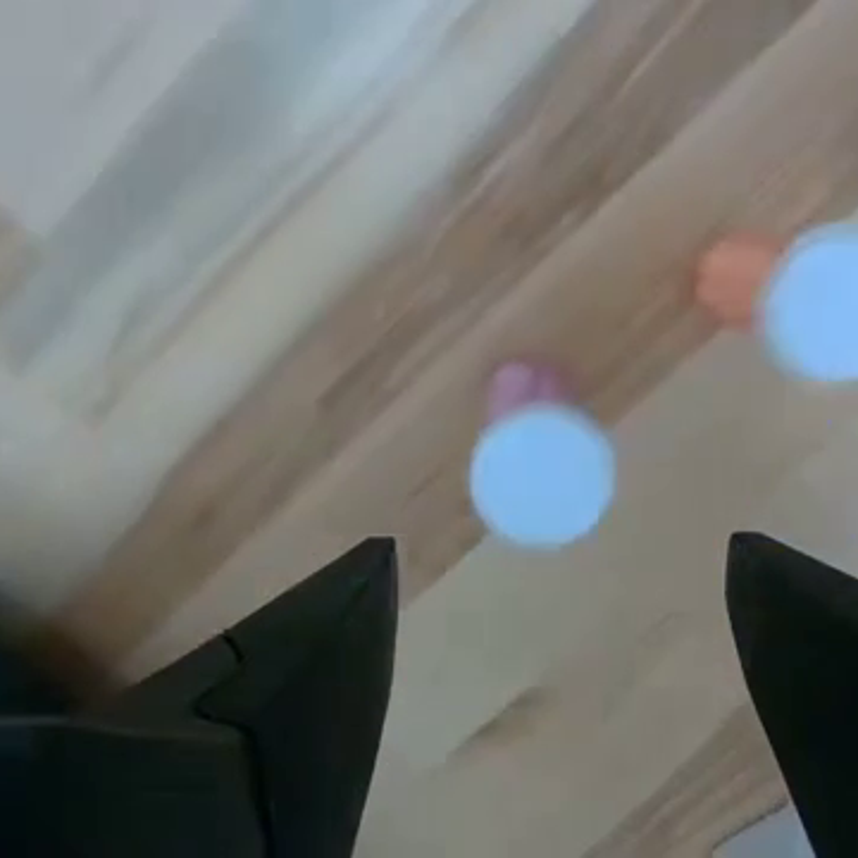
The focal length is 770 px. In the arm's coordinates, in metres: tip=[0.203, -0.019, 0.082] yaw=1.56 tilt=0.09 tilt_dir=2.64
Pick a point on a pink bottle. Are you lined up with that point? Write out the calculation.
Pink bottle: pixel (542, 473)
Going straight down, the gripper lands at: (539, 491)
Error right in the image ≈ 0.000 m
Error up in the image ≈ 0.004 m
Image right, in the arm's axes = (cos(yaw), sin(yaw)) = (cos(1.56), sin(1.56)) = (0.011, 1.000)
Image up, in the arm's axes = (-sin(yaw), cos(yaw)) = (-1.000, 0.011)
Move = error right × image right + error up × image up = 0.000 × (0.011, 1.000) + 0.004 × (-1.000, 0.011) = (-0.004, 0.000) m
Goal = tip + move = (0.203, -0.019) + (-0.004, 0.000) = (0.199, -0.019) m
Distance to move = √((-0.004)² + 0.000²) = 0.004 m
Lined up (within 0.02 m)? 0.004 < 0.02, so yes
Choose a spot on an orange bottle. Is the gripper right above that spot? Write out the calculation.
Orange bottle: pixel (835, 303)
Going straight down, the gripper lands at: (539, 491)
Error right in the image ≈ 0.051 m
Error up in the image ≈ 0.035 m
Image right, in the arm's axes = (cos(yaw), sin(yaw)) = (cos(1.56), sin(1.56)) = (0.011, 1.000)
Image up, in the arm's axes = (-sin(yaw), cos(yaw)) = (-1.000, 0.011)
Move = error right × image right + error up × image up = 0.051 × (0.011, 1.000) + 0.035 × (-1.000, 0.011) = (-0.034, 0.051) m
Goal = tip + move = (0.203, -0.019) + (-0.034, 0.051) = (0.169, 0.032) m
Distance to move = √((-0.034)² + 0.051²) = 0.061 m
Lined up (within 0.02 m)? 0.061 ≥ 0.02, so no
